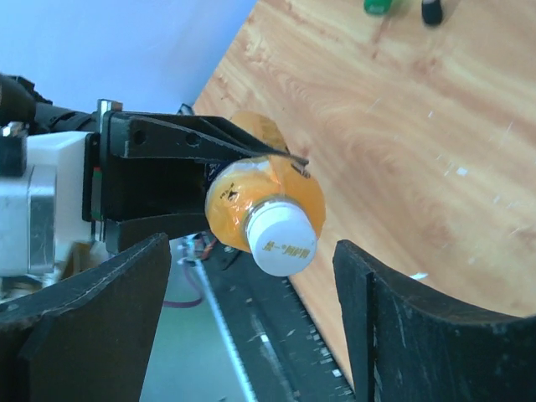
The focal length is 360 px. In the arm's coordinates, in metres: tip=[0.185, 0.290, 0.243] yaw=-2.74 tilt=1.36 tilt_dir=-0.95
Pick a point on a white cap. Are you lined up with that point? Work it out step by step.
White cap: pixel (282, 239)
Going straight down, the gripper lands at: (272, 248)
Gap right in the picture: about 0.004 m
Gap up in the picture: about 0.004 m
Picture right, in the arm's axes = (cos(yaw), sin(yaw)) = (cos(-2.74), sin(-2.74)) = (-0.920, -0.391)
Picture up, in the arm's axes = (-sin(yaw), cos(yaw)) = (0.391, -0.920)
Move = gap right * picture right + gap up * picture up = 0.004 * (-0.920, -0.391) + 0.004 * (0.391, -0.920) = (-0.002, -0.005) m
New position = tip + move = (0.185, 0.290) + (-0.002, -0.005) = (0.183, 0.285) m
Distance to move = sqrt((-0.002)^2 + (-0.005)^2) = 0.005 m
Lined up (within 0.02 m)? 0.005 < 0.02, so yes
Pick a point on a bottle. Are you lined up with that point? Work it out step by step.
Bottle: pixel (265, 204)
Going straight down, the gripper lands at: (272, 248)
Gap right in the picture: about -0.005 m
Gap up in the picture: about 0.023 m
Picture right, in the arm's axes = (cos(yaw), sin(yaw)) = (cos(-2.74), sin(-2.74)) = (-0.920, -0.391)
Picture up, in the arm's axes = (-sin(yaw), cos(yaw)) = (0.391, -0.920)
Move = gap right * picture right + gap up * picture up = -0.005 * (-0.920, -0.391) + 0.023 * (0.391, -0.920) = (0.014, -0.019) m
New position = tip + move = (0.185, 0.290) + (0.014, -0.019) = (0.199, 0.271) m
Distance to move = sqrt(0.014^2 + (-0.019)^2) = 0.024 m
Lined up (within 0.02 m)? 0.024 >= 0.02, so no
